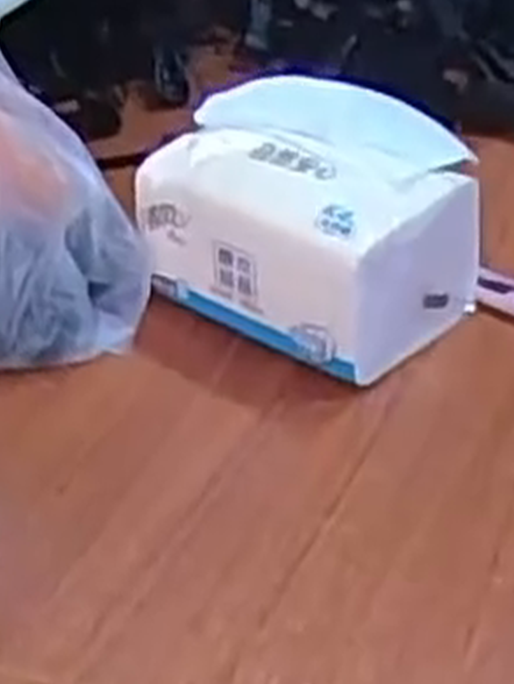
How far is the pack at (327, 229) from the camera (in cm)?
62.7
